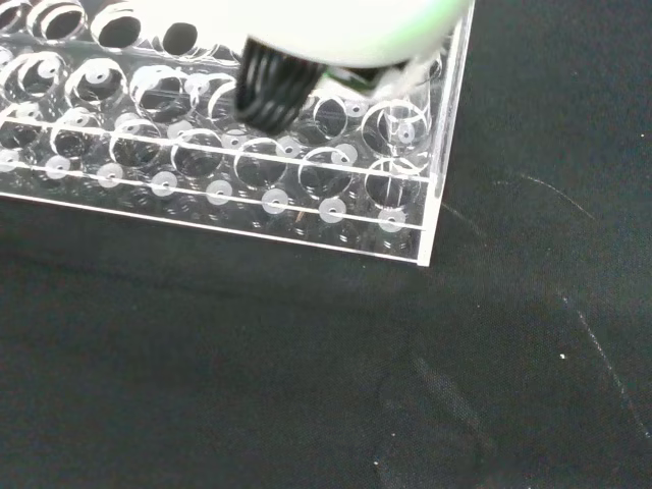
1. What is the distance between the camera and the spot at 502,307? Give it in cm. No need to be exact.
around 23 centimeters
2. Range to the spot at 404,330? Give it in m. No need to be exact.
around 0.23 meters
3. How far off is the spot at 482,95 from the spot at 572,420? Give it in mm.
around 135 millimeters
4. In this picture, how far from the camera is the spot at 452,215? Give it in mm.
around 245 millimeters
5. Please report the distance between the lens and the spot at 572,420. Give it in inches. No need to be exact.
around 8 inches
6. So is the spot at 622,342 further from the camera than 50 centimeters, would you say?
no
